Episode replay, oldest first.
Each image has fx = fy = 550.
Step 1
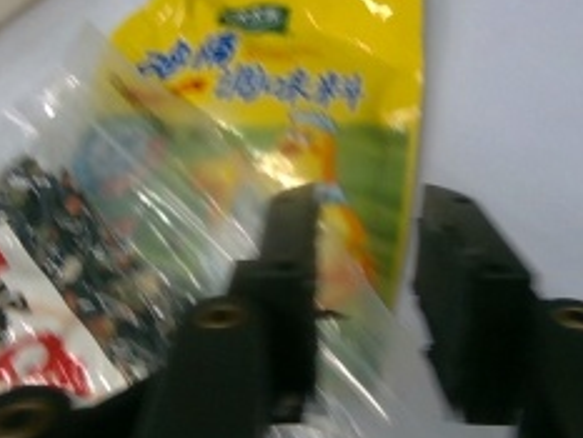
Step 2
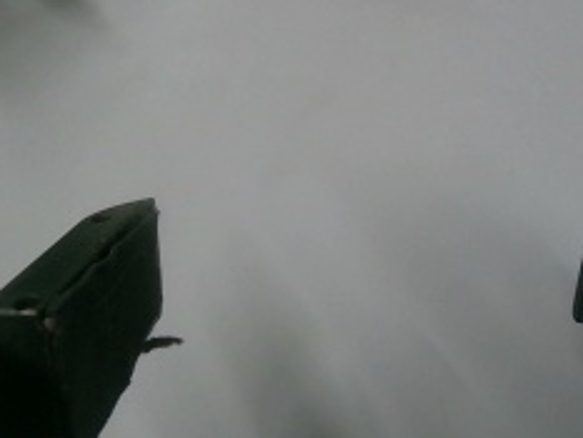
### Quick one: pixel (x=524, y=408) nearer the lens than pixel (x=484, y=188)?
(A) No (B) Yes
(B)

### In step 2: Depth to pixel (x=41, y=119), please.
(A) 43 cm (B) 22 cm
(B)

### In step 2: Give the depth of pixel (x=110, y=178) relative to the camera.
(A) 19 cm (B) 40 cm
(A)

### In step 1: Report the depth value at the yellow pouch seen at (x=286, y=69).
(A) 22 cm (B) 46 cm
(A)

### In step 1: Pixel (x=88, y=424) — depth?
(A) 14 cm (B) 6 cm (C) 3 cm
(B)

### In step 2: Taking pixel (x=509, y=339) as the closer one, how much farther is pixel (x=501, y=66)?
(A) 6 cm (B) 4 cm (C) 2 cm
(A)

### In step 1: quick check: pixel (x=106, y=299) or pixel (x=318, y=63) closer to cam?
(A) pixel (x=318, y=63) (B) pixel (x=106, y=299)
(B)

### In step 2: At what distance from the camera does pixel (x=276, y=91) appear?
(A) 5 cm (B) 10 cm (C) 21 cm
(C)

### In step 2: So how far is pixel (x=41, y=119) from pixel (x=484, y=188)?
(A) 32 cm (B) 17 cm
(B)

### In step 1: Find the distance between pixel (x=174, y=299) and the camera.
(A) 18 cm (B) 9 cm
(A)

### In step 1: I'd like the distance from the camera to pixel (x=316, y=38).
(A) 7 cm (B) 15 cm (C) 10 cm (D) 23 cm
(D)

